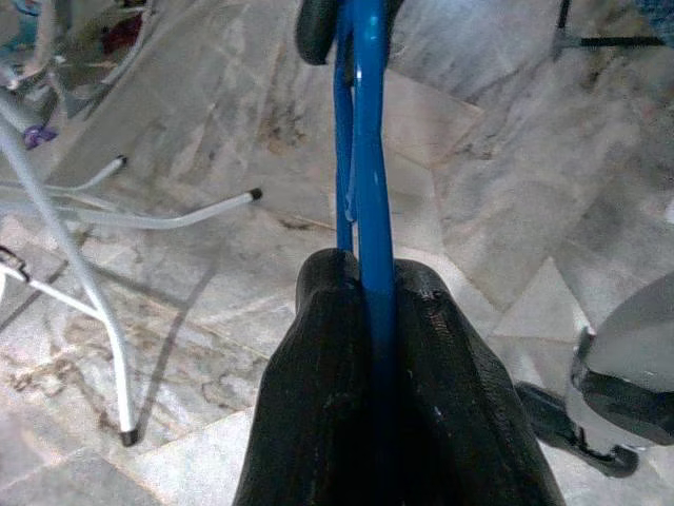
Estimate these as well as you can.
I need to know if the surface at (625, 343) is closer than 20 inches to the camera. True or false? true
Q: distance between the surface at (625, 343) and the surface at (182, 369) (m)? 0.782 metres
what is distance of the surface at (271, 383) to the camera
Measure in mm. 61 millimetres
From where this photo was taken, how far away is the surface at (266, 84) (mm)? 1204 millimetres
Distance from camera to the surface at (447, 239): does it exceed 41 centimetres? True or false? true
